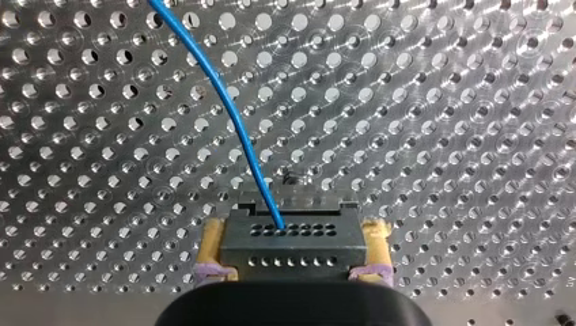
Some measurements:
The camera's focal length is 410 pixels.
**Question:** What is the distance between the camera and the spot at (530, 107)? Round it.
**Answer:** 0.25 m

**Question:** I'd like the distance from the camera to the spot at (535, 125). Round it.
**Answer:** 0.25 m

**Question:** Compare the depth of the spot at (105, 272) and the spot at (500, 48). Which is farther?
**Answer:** the spot at (105, 272)

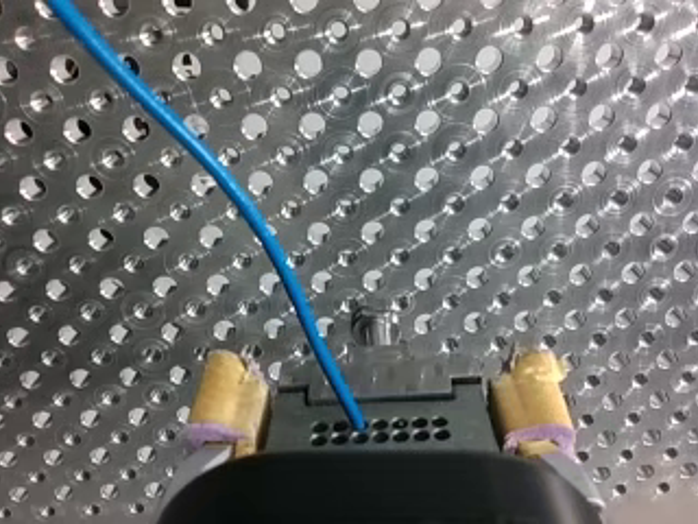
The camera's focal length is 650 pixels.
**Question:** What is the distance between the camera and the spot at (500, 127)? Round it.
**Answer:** 0.23 m

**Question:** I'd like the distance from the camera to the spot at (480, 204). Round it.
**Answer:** 0.24 m

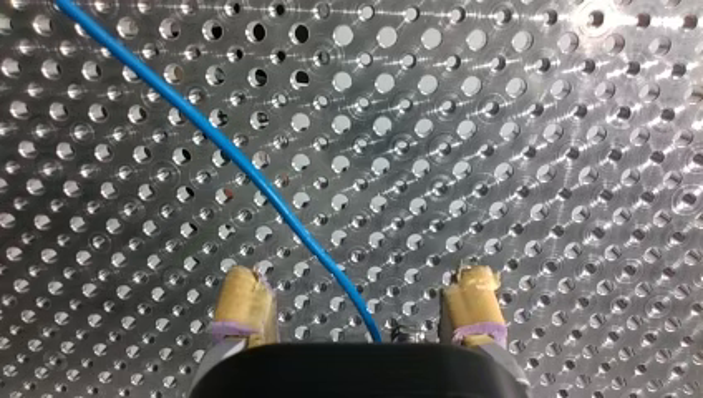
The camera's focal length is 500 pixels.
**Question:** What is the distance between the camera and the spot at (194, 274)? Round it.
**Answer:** 0.27 m

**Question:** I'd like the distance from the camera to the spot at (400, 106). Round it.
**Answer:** 0.24 m

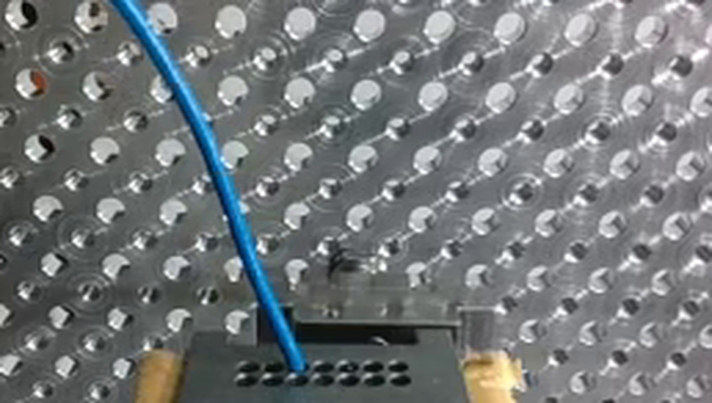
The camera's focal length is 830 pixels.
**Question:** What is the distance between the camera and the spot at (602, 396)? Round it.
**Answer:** 0.29 m

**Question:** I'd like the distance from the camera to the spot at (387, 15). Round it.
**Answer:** 0.24 m

